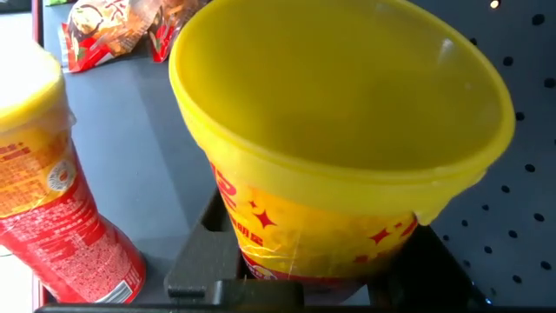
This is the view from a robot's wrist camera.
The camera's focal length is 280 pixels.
depth to the point at (449, 218):
21.9 cm
measured distance the point at (532, 202) to the point at (449, 218):
5.7 cm
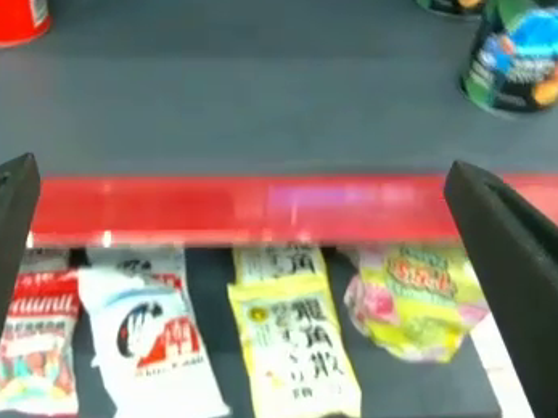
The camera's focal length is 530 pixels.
depth to the point at (354, 26):
42.1 cm
measured distance the point at (135, 61) to the point at (407, 225):
20.8 cm
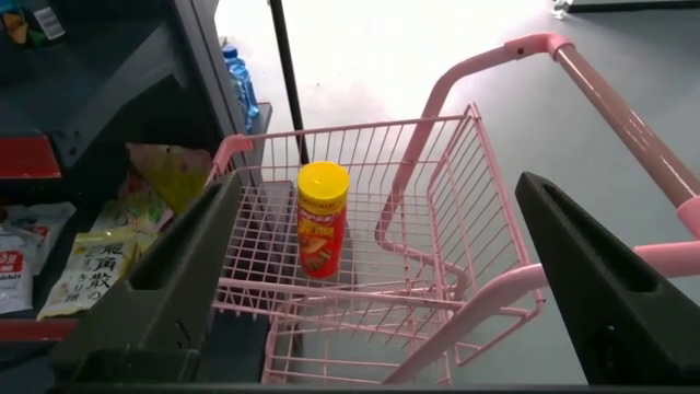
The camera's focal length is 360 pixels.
depth to the point at (160, 216):
55.6 cm
measured distance the point at (160, 216) to the point at (173, 340):
54.2 cm
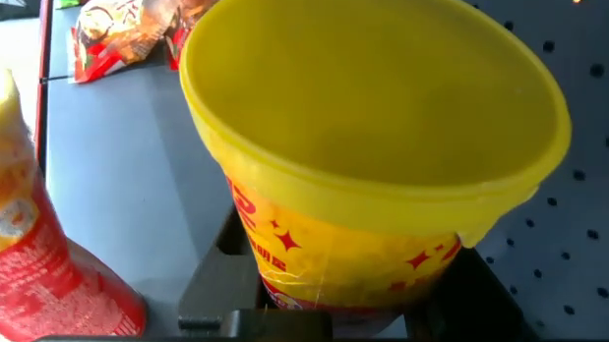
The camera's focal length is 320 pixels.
depth to the point at (578, 262):
16.3 cm
measured distance the point at (578, 262) to the point at (76, 86):
53.1 cm
